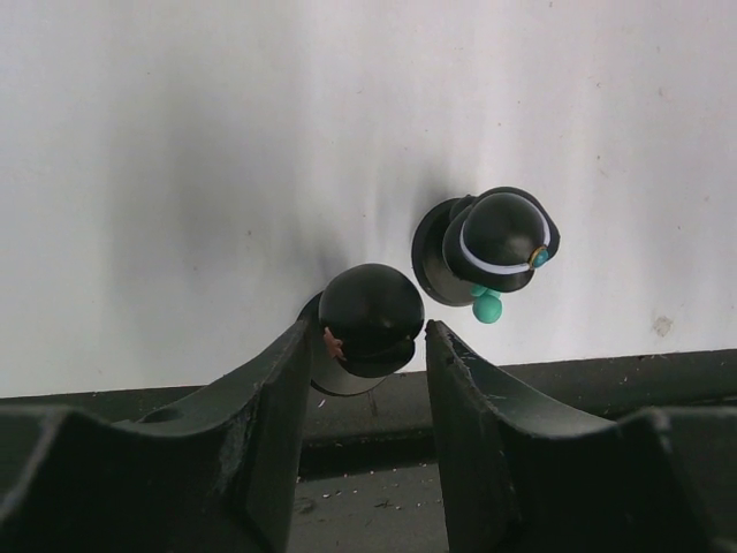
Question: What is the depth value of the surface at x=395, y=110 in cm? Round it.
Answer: 18 cm

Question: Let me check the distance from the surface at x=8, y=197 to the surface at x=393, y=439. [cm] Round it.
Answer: 17 cm

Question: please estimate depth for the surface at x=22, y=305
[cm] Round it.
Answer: 15 cm

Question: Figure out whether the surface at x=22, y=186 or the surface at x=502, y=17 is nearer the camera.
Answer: The surface at x=22, y=186

